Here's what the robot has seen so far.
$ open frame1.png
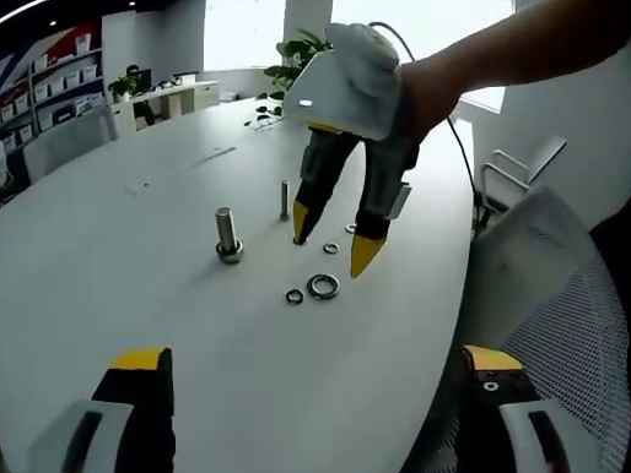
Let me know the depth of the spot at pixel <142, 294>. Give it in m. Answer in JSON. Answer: {"result_m": 0.250}
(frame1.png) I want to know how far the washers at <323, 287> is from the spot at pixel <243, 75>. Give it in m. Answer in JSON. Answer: {"result_m": 4.164}
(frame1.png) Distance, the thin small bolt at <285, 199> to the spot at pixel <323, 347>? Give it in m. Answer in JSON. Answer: {"result_m": 0.213}
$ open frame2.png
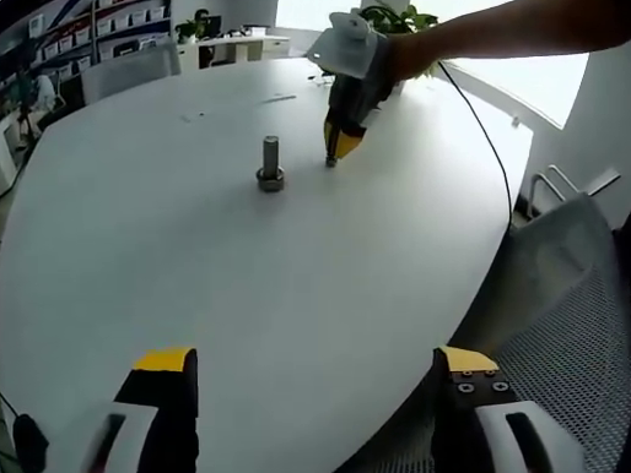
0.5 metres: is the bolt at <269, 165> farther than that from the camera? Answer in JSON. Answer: {"result": false}
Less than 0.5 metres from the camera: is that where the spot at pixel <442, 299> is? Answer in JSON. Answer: {"result": true}
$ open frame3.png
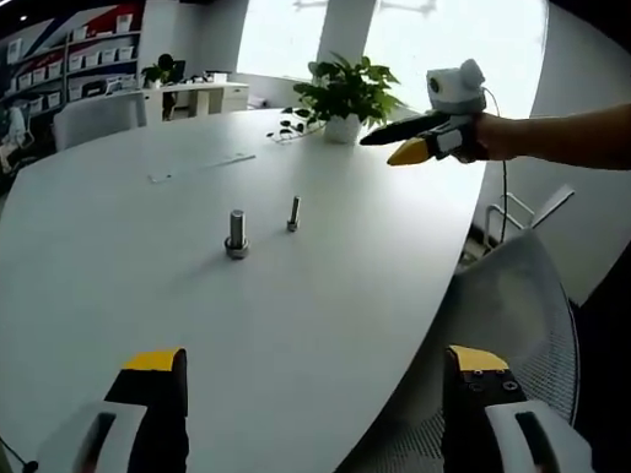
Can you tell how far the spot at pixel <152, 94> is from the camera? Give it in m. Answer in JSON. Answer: {"result_m": 1.986}
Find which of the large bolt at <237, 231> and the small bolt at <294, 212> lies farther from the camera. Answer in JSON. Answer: {"result": "small bolt"}
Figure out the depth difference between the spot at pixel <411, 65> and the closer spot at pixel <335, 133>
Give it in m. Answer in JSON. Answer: {"result_m": 1.279}
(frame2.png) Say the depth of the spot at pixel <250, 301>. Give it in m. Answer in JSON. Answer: {"result_m": 0.215}
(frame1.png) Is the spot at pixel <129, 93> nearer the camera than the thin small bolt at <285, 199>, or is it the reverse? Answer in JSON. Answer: {"result": "thin small bolt at <285, 199>"}
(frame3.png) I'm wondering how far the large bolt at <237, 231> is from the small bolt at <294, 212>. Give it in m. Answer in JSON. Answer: {"result_m": 0.116}
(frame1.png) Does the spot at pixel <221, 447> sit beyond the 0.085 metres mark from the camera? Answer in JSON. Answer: {"result": true}
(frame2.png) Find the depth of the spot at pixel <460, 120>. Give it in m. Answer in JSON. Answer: {"result_m": 0.758}
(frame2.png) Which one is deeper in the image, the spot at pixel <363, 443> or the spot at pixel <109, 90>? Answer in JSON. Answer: {"result": "spot at pixel <109, 90>"}
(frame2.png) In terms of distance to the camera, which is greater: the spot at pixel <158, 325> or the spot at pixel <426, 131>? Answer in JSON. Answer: {"result": "spot at pixel <426, 131>"}
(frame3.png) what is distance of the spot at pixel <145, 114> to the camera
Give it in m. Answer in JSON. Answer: {"result_m": 0.868}
